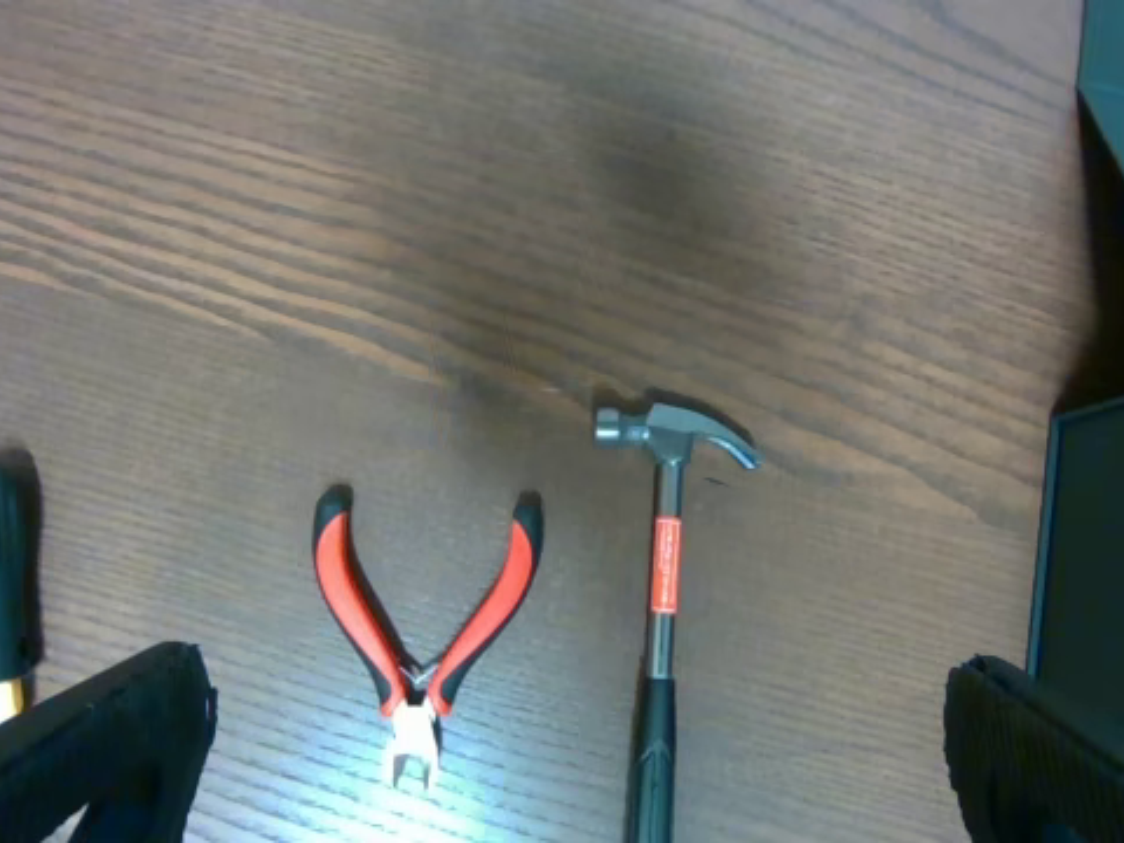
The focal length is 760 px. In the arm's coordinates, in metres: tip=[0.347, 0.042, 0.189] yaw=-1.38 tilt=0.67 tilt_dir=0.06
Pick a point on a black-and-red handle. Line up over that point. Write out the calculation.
Black-and-red handle: at (492, 617)
Going straight down, the gripper lands at: (526, 620)
Error right in the picture ~ -0.013 m
Error up in the picture ~ 0.001 m
Picture right, in the arm's axes = (cos(yaw), sin(yaw)) = (cos(-1.38), sin(-1.38)) = (0.190, -0.982)
Picture up, in the arm's axes = (-sin(yaw), cos(yaw)) = (0.982, 0.190)
Move = error right * picture right + error up * picture up = -0.013 * (0.190, -0.982) + 0.001 * (0.982, 0.190) = (-0.001, 0.013) m
Goal = tip + move = (0.347, 0.042) + (-0.001, 0.013) = (0.346, 0.055) m
Distance to move = sqrt((-0.001)**2 + 0.013**2) = 0.013 m
Lined up already (within 0.02 m)? 0.013 < 0.02, so yes
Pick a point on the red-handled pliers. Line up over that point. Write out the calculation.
Red-handled pliers: at (415, 687)
Going straight down, the gripper lands at: (526, 620)
Error right in the picture ~ -0.040 m
Error up in the picture ~ -0.024 m
Picture right, in the arm's axes = (cos(yaw), sin(yaw)) = (cos(-1.38), sin(-1.38)) = (0.190, -0.982)
Picture up, in the arm's axes = (-sin(yaw), cos(yaw)) = (0.982, 0.190)
Move = error right * picture right + error up * picture up = -0.040 * (0.190, -0.982) + (-0.024) * (0.982, 0.190) = (-0.031, 0.035) m
Goal = tip + move = (0.347, 0.042) + (-0.031, 0.035) = (0.316, 0.077) m
Distance to move = sqrt((-0.031)**2 + 0.035**2) = 0.047 m
Lined up already (within 0.02 m)? 0.047 >= 0.02, so no
